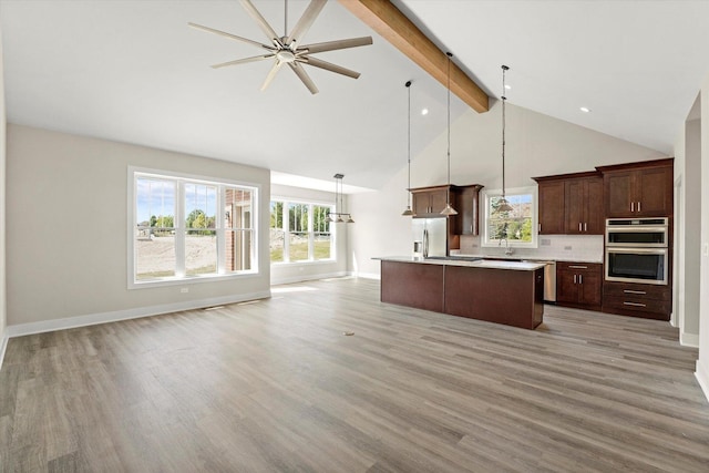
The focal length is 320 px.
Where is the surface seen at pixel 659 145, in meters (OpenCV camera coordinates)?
(4.71, -1.40, 4.97)

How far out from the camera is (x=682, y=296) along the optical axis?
3967 mm

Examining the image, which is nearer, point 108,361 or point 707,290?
point 707,290

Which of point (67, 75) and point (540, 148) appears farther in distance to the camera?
point (540, 148)

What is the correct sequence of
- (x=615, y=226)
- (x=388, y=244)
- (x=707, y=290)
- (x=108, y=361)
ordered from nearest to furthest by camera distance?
(x=707, y=290)
(x=108, y=361)
(x=615, y=226)
(x=388, y=244)

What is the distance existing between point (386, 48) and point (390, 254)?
18.8 ft

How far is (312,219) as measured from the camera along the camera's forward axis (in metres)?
9.66

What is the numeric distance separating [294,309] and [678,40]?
552 centimetres

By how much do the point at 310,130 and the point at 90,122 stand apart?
3282 mm

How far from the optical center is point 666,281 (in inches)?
193

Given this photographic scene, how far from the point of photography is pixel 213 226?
20.5ft

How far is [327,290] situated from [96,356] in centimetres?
465

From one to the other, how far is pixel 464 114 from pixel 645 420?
22.5 feet

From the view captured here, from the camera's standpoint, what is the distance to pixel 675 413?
93.5 inches

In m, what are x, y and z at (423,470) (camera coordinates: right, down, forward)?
(0.39, 1.30, 1.80)

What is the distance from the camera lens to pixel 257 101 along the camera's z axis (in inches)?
194

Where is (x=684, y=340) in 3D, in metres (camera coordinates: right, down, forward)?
(3.97, 1.25, 3.88)

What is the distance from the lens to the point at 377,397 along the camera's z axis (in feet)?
8.55

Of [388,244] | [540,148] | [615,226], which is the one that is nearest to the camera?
[615,226]

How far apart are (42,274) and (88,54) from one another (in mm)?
2956

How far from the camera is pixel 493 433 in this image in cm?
213

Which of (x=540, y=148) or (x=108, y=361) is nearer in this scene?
(x=108, y=361)
